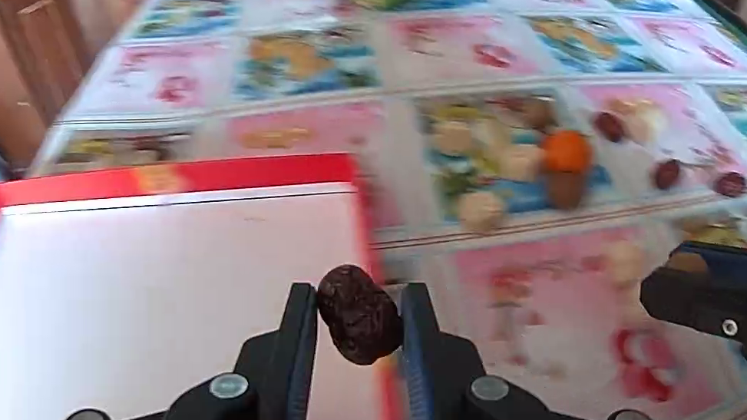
Pushing the brown round fruit seen at <669, 172> to the dark wrinkled fruit seen at <361, 318> moves it, in depth from the camera, closer
From the camera's view, relative to the brown round fruit seen at <669, 172>, the dark wrinkled fruit seen at <361, 318> is on the left.
Vertical direction of the dark wrinkled fruit seen at <361, 318> from the brown round fruit seen at <669, 172> in the frame: down
